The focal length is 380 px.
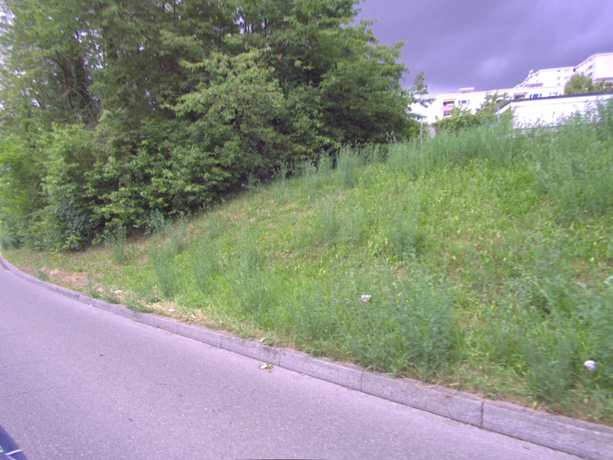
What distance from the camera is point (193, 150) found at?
10118mm

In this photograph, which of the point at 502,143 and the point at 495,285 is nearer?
the point at 495,285

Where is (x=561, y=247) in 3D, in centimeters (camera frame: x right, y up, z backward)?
(240, -16, -375)

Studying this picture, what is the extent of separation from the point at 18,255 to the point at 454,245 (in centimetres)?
1921

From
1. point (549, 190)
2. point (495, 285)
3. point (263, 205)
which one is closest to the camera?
point (495, 285)

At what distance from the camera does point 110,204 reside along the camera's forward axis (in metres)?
12.5

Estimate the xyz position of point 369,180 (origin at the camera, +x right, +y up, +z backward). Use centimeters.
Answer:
(130, 101, -808)

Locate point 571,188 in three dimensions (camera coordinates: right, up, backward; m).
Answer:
(3.24, 0.49, -4.89)

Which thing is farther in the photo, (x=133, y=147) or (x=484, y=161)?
(x=133, y=147)

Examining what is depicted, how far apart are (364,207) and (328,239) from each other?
1019mm

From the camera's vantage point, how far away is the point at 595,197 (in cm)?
488

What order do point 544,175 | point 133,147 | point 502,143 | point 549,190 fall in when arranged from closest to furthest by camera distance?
point 549,190 → point 544,175 → point 502,143 → point 133,147

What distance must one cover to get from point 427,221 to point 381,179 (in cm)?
267

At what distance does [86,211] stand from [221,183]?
4.30m

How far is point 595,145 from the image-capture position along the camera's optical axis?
488 centimetres

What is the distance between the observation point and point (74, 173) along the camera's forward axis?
10668mm

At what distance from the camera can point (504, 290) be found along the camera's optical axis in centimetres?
432

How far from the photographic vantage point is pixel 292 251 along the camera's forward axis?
683cm

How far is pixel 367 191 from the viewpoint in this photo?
7834 mm

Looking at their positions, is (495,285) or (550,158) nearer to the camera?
(495,285)

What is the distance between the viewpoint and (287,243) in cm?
716

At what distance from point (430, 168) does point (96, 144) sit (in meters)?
8.85

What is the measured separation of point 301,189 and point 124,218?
16.6ft
